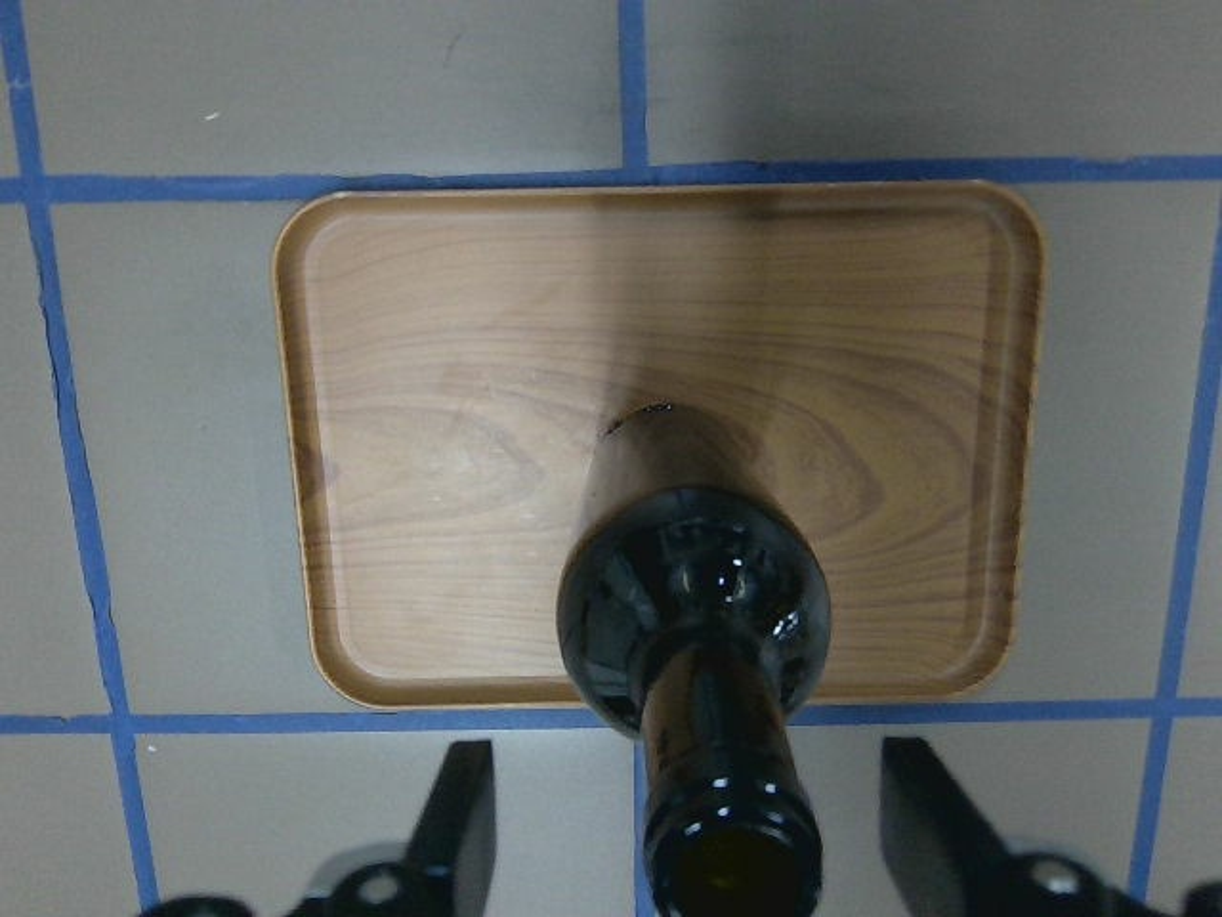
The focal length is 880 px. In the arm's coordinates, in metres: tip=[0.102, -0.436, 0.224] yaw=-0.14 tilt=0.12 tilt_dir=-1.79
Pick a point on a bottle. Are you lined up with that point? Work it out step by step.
Bottle: pixel (694, 621)
Going straight down, the gripper lands at: (684, 778)
Gap right in the picture ~ 0.004 m
Gap up in the picture ~ 0.013 m
Picture right, in the arm's axes = (cos(yaw), sin(yaw)) = (cos(-0.14), sin(-0.14)) = (0.990, -0.140)
Picture up, in the arm's axes = (-sin(yaw), cos(yaw)) = (0.140, 0.990)
Move = gap right * picture right + gap up * picture up = 0.004 * (0.990, -0.140) + 0.013 * (0.140, 0.990) = (0.006, 0.012) m
Goal = tip + move = (0.102, -0.436) + (0.006, 0.012) = (0.108, -0.424) m
Distance to move = sqrt(0.006**2 + 0.012**2) = 0.013 m
Lined up (within 0.02 m)? 0.013 < 0.02, so yes
